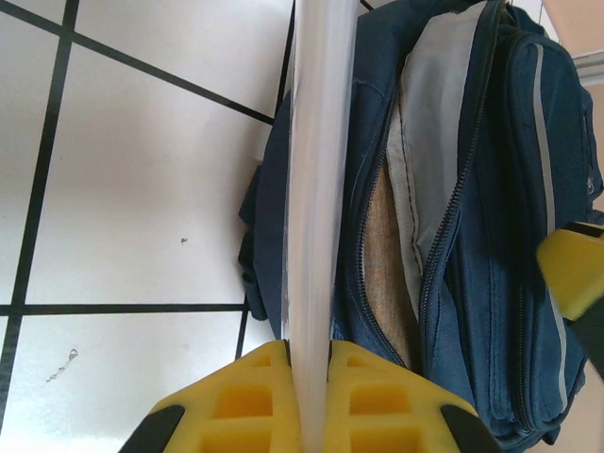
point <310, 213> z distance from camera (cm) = 7
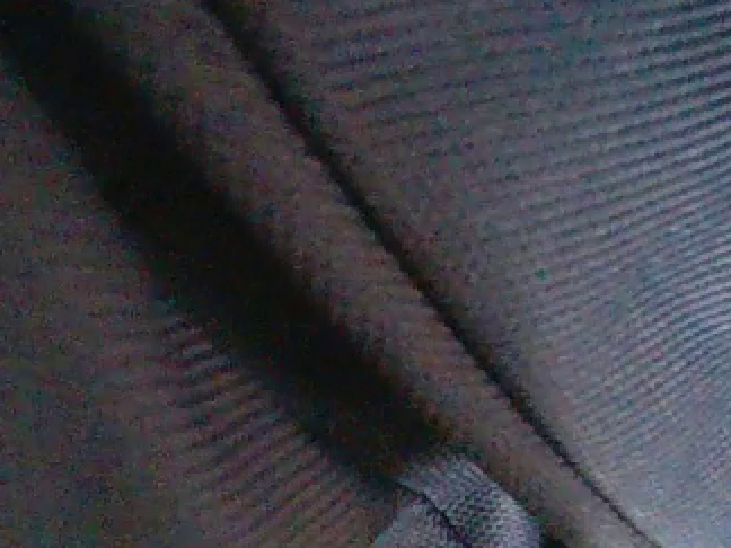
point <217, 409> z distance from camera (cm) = 7
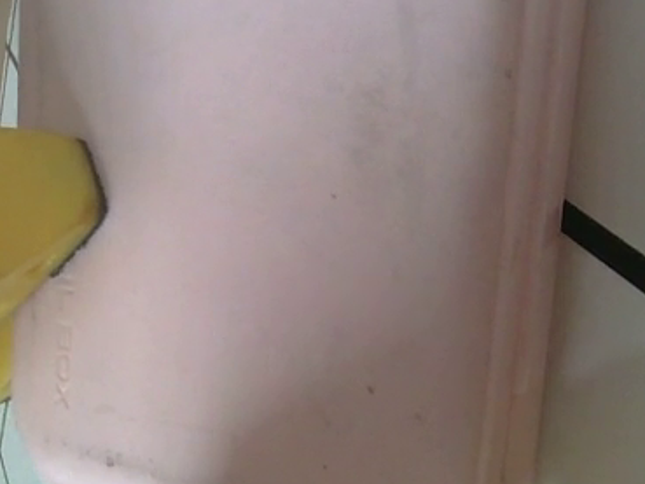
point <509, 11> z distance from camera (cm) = 8
